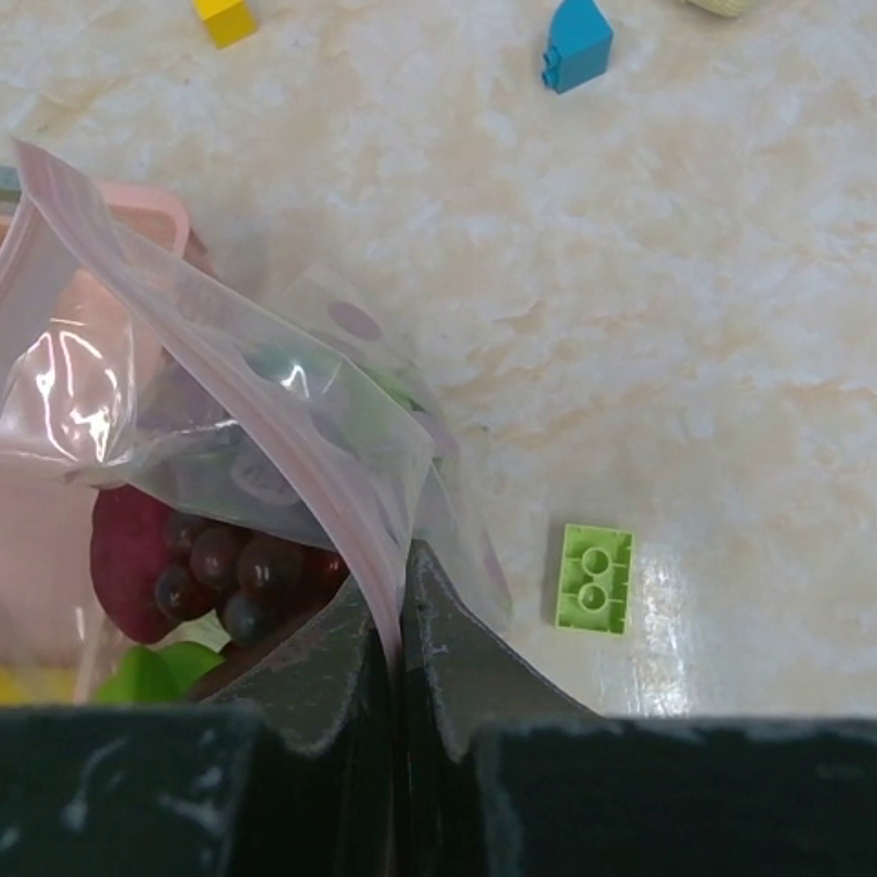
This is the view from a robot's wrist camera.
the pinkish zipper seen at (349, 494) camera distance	0.111 metres
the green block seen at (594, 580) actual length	0.048 metres
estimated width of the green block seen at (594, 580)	0.031 metres
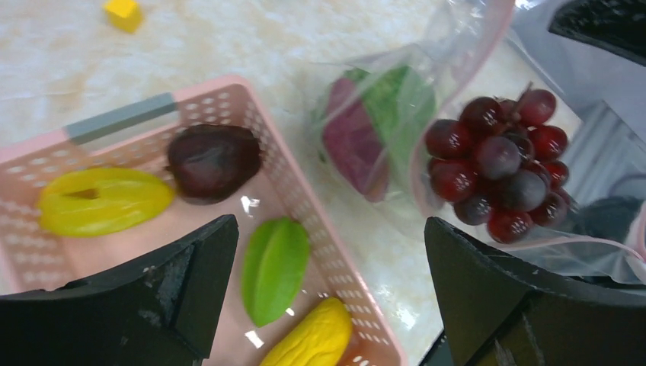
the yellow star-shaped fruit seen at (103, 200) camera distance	0.261 metres
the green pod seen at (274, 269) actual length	0.100 metres
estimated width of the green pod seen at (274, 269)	0.054 metres
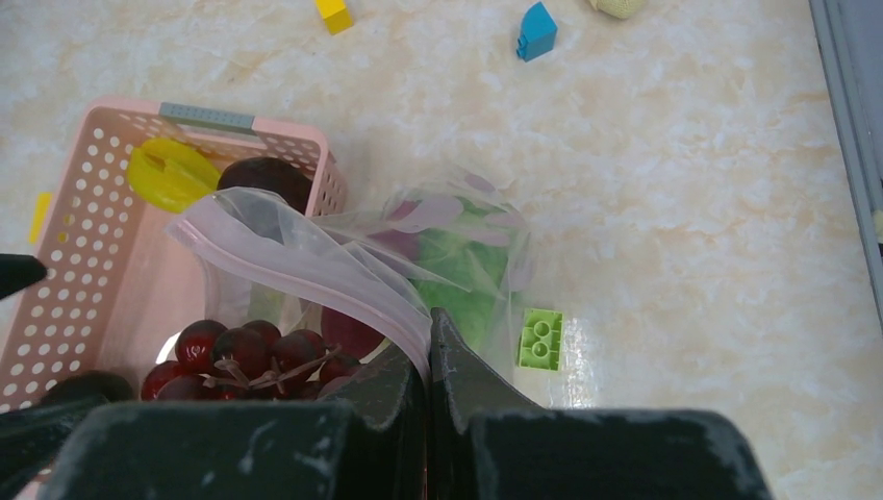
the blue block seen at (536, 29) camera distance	0.394 metres
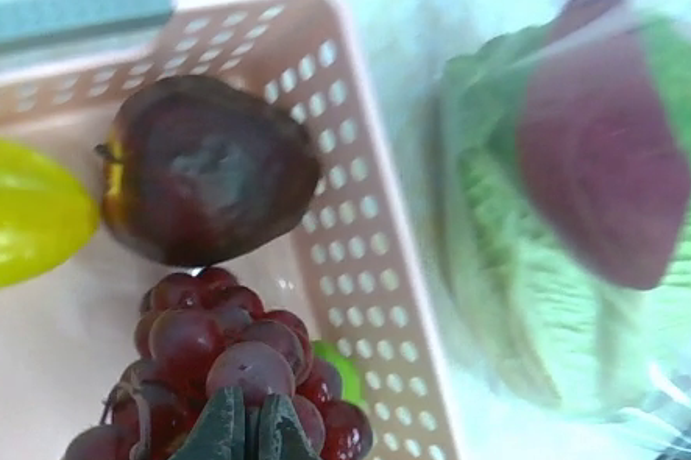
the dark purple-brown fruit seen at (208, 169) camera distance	0.233 metres
